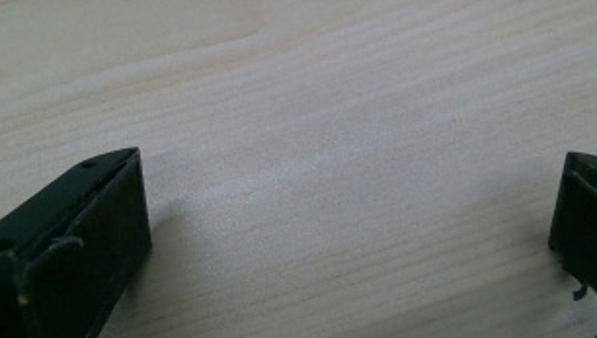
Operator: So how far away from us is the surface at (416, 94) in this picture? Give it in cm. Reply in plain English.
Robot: The depth is 11.4 centimeters.
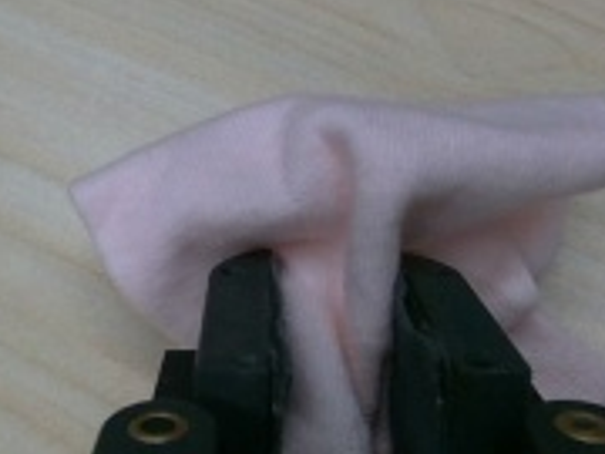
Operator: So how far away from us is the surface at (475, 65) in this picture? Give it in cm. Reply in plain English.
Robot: The depth is 14.0 centimeters.
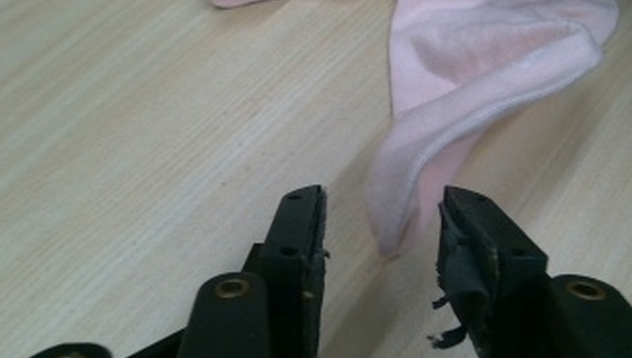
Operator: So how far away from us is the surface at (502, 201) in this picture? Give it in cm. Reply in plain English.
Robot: The depth is 14.1 centimeters.
